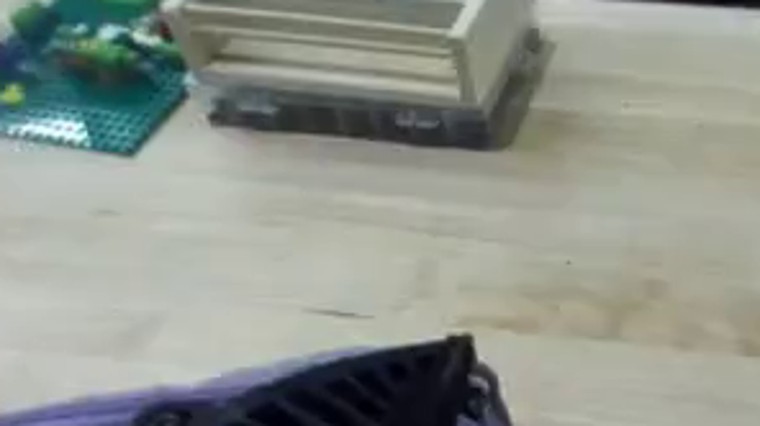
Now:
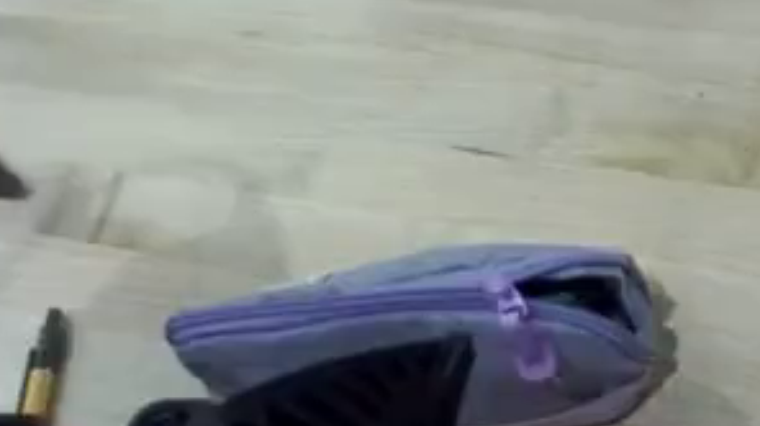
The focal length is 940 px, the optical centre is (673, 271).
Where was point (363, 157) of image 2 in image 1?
[209, 320]
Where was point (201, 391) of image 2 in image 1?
out of view
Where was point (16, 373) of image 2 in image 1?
out of view
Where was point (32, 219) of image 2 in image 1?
out of view
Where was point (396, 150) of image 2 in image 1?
[247, 313]
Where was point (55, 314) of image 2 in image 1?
out of view
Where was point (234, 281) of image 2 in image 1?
out of view
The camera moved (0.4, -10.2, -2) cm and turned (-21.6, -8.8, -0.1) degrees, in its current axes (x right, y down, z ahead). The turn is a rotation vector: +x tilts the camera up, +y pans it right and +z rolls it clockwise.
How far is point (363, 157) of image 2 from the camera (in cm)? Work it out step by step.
Match in image 1: (209, 320)
Lens distortion: small
Without the rotation = (209, 320) rotated by (21.6, 8.8, 0.1) degrees = (360, -39)
Parallax in y = -39 - 157 = -196 px
Pixels from centre = -39 - 271 = -310 px
Depth = (focal length · move down - pixels from centre · move ahead) / parallax = (940 · (-10.2) - (-310) · (-2)) / (-196) = (-9588 - 620) / (-196) = -10208 / (-196) = 52.1 cm
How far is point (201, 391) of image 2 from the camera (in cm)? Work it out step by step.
Match in image 1: out of view, so can't triangulate
Depth by eye ≈ 49.2 cm
